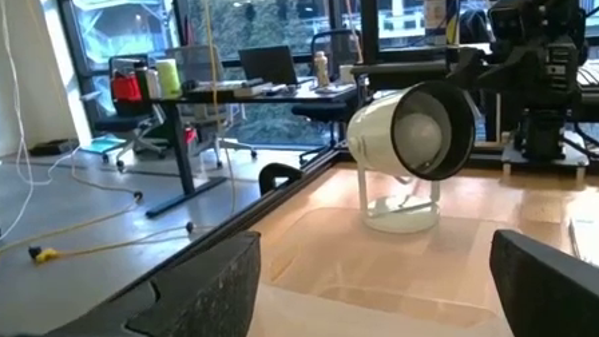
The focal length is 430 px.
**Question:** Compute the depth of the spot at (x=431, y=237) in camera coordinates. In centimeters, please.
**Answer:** Its depth is about 52.0 centimeters.

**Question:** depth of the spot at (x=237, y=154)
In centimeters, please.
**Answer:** Depth: 379.8 centimeters.

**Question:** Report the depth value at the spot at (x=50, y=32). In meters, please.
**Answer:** Estimated at 4.474 meters.

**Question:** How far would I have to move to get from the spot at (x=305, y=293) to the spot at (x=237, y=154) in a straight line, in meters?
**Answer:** About 3.412 meters.

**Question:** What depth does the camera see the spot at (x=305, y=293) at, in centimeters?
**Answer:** It's about 43.8 centimeters away.

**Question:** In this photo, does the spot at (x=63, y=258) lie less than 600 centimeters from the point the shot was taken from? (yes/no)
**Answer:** yes

